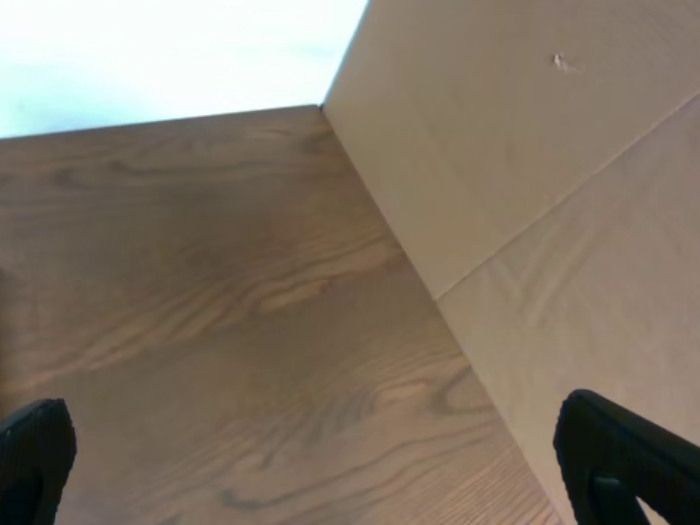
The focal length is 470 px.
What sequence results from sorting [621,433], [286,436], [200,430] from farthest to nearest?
[286,436]
[200,430]
[621,433]

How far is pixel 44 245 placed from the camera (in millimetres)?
557

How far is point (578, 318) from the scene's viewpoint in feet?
1.859

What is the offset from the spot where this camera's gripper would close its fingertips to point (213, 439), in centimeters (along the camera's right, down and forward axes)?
(-14.8, 17.0, 43.8)

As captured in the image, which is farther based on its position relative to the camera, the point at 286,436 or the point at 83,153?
the point at 83,153

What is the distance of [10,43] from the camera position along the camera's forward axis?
1.642 ft

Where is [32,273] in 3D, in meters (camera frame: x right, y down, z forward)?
(-0.385, 0.013, 0.536)

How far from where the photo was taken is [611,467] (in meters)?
0.084

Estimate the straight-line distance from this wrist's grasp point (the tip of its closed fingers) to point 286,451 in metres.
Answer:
0.509

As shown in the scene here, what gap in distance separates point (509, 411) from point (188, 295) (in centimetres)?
47.5

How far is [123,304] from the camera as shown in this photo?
0.564 m

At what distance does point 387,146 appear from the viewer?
759mm

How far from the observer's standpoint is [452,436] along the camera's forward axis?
66.2 centimetres

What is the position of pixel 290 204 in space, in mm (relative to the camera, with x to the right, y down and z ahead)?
(-95, -91, 744)

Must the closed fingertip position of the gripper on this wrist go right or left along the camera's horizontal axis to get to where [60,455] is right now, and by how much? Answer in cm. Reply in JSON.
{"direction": "left", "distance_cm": 4.6}

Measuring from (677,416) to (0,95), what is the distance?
84.6 centimetres

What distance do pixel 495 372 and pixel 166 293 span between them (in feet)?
1.535

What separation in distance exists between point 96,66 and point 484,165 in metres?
0.517

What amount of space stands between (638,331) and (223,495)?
1.549 ft

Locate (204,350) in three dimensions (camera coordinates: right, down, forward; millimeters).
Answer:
(-182, 110, 578)

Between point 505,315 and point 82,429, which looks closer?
point 82,429

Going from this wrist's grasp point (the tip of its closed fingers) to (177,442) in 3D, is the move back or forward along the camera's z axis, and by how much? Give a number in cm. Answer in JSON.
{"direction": "forward", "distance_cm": 42.1}

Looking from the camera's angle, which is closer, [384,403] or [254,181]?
[384,403]

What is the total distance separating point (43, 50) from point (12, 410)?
41.6 cm

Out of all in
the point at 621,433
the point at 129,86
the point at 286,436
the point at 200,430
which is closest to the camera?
the point at 621,433

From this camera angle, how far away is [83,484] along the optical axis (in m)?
0.460

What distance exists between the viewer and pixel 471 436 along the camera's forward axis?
2.210ft
